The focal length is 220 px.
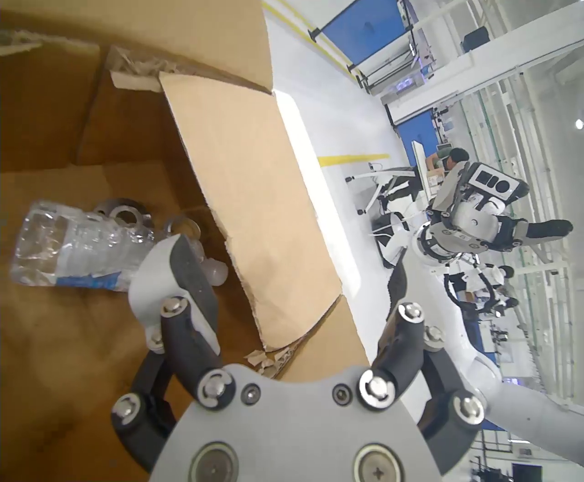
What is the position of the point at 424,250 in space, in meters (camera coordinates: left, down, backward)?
(-0.201, 0.014, -0.340)

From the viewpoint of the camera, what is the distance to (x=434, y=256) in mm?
334

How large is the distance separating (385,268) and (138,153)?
2886 millimetres

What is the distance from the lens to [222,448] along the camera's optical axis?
48 mm

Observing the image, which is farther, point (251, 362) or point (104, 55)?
point (251, 362)

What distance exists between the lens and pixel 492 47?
3.33m

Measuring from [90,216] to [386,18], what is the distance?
3.78m

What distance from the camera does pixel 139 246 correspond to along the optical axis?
0.22 m

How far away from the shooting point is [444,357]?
0.246 ft

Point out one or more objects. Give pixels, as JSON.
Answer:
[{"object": "clear bottle", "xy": [69, 256]}]

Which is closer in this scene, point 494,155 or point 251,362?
point 251,362

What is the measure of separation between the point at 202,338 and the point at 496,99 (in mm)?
6564

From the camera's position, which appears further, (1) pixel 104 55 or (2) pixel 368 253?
(2) pixel 368 253

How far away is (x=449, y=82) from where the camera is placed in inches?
154.20

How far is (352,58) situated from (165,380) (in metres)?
4.25

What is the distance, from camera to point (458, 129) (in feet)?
15.41

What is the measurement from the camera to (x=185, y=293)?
0.08 meters

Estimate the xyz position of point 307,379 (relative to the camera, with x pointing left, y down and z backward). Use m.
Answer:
(-0.009, 0.107, -0.167)
